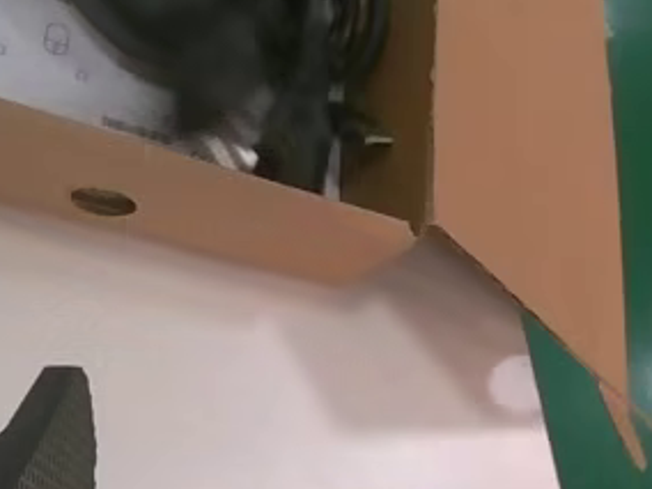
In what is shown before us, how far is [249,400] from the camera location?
307mm

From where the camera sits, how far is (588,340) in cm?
35.8

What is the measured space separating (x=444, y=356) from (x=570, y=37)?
15.7 centimetres

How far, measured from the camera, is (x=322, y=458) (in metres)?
0.311

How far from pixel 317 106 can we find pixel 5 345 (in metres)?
0.126

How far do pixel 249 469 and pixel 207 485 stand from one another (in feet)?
0.046

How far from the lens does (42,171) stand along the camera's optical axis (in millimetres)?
279

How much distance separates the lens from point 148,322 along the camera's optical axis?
11.89 inches

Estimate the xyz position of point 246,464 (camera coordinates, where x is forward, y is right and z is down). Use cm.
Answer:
(30.0, -2.4, 6.7)

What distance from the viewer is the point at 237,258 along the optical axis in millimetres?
317

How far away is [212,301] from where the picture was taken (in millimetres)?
313

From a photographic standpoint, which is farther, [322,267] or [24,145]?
[322,267]

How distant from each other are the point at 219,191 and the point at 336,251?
47 millimetres

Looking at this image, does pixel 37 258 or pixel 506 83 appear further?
pixel 506 83

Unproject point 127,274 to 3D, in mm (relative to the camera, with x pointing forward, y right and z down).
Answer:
(304, -60, 10)

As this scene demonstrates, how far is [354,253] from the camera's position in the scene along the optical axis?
311mm

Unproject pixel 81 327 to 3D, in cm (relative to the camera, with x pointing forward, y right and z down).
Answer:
(29.3, -7.1, 2.5)

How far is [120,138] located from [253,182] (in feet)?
0.121

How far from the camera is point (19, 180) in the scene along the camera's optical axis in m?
0.285
